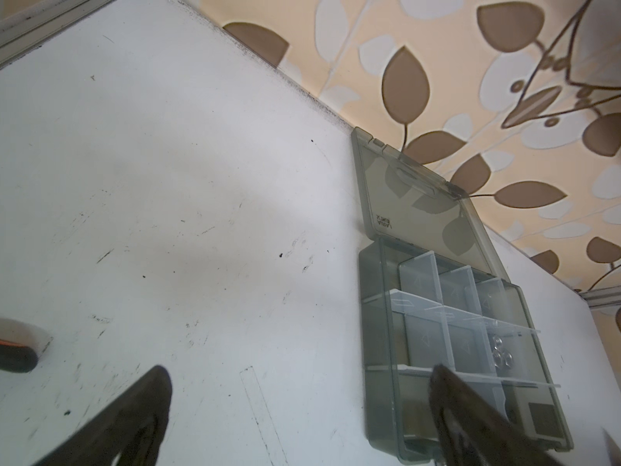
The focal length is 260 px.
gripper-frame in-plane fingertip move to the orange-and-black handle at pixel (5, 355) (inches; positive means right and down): -6.7, 1.5
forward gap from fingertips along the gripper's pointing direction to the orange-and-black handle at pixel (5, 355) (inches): 1.6
